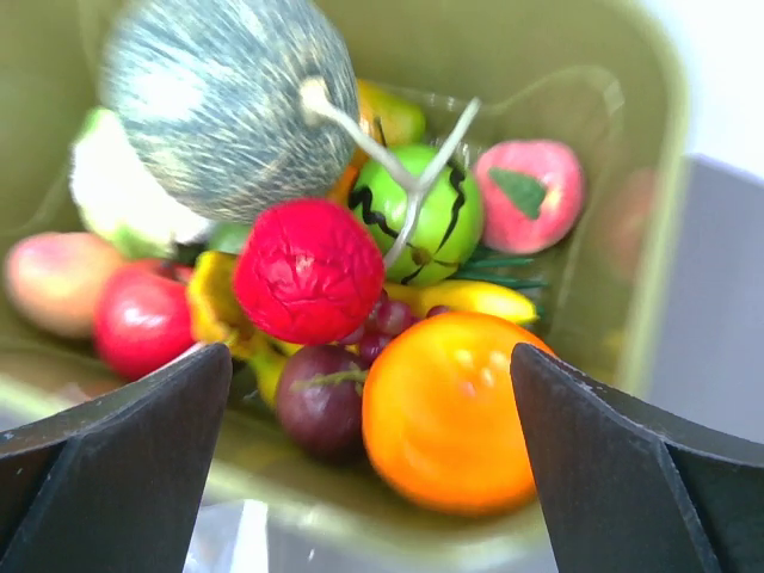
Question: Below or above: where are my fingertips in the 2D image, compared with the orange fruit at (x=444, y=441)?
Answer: The fingertips appear above the orange fruit at (x=444, y=441) in the 2D image.

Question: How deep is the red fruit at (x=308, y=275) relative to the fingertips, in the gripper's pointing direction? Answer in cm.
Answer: Close to 4.9 centimeters.

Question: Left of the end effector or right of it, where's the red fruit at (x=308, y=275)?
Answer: Pretty sure it's left.

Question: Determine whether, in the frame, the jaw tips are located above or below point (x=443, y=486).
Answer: In the frame, the jaw tips are above point (x=443, y=486).

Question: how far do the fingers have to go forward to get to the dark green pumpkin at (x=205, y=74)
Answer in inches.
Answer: Approximately 4.2 inches.

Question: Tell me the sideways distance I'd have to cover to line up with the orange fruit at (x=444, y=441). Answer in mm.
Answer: My estimate is 27 millimeters to the right.

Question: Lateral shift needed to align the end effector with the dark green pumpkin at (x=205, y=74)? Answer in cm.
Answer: It's 6.6 centimeters to the left.

